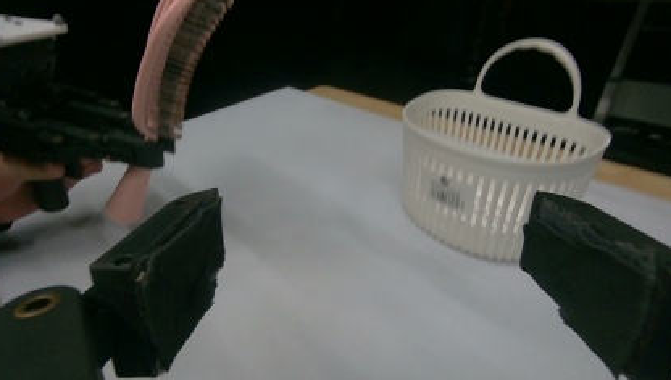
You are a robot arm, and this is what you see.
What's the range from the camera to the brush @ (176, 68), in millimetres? Approx. 245 millimetres.
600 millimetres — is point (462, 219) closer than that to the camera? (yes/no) Yes.
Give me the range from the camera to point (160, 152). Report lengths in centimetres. Approx. 27.2 centimetres.
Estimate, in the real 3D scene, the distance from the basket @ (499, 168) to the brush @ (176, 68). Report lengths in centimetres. Approx. 23.6 centimetres.
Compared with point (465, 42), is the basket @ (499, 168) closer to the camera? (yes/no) Yes.
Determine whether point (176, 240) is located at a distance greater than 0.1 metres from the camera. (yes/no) No.
